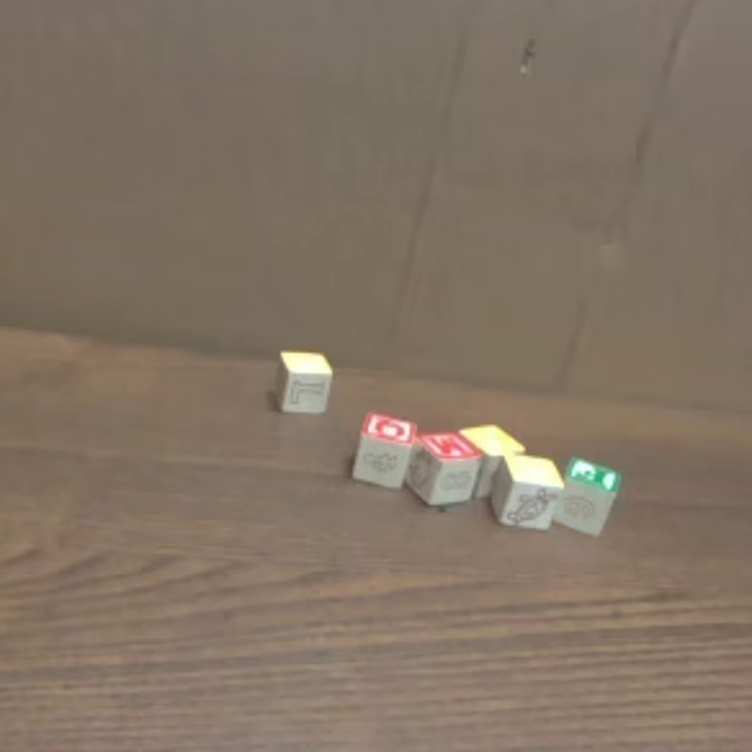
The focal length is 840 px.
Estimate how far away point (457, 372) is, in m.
0.653
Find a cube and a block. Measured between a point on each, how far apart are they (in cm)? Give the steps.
Cube: pixel (526, 490), depth ≈ 46.1 cm
Block: pixel (390, 436), depth ≈ 47.2 cm
Offset in the image plane ≈ 8.0 cm
Depth offset = 47.2 - 46.1 = 1.1 cm
Total distance = √(offset in the image plane² + depth offset²) = √(8.0² + 1.1²) = 8.1 cm
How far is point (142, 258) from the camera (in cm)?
58.3
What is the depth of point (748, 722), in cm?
36.4
